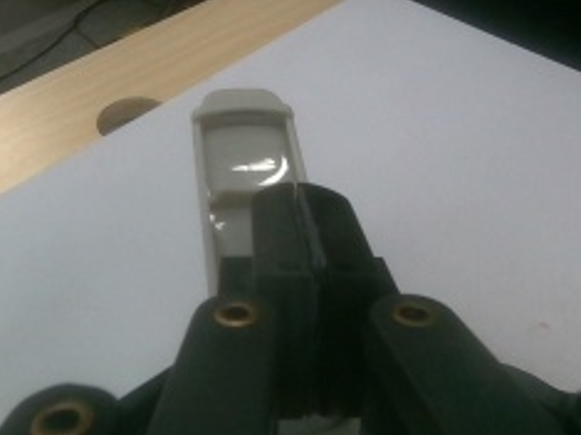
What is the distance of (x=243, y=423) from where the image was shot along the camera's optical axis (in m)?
0.055

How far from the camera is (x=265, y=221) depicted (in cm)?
10.0

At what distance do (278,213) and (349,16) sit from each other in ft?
1.157

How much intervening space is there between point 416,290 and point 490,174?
0.100 metres

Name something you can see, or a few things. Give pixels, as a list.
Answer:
- pale grey strip (245, 154)

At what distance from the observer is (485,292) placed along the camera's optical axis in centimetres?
26.2

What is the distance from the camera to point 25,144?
0.318 m

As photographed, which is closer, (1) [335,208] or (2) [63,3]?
(1) [335,208]

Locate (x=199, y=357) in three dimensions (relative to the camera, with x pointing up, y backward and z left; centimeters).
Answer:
(-1.7, -6.5, 1.1)

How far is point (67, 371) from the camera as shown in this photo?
0.687 feet

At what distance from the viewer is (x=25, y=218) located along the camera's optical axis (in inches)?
10.02

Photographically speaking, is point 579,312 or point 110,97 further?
point 110,97

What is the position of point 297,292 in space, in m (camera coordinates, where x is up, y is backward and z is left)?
(-0.011, -0.082, -0.001)

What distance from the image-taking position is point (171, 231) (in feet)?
0.859

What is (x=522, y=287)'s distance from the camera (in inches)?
10.47

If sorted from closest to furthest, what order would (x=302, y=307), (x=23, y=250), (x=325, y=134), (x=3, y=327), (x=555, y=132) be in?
1. (x=302, y=307)
2. (x=3, y=327)
3. (x=23, y=250)
4. (x=325, y=134)
5. (x=555, y=132)

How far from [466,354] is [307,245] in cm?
3.3

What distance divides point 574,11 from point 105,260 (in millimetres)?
735
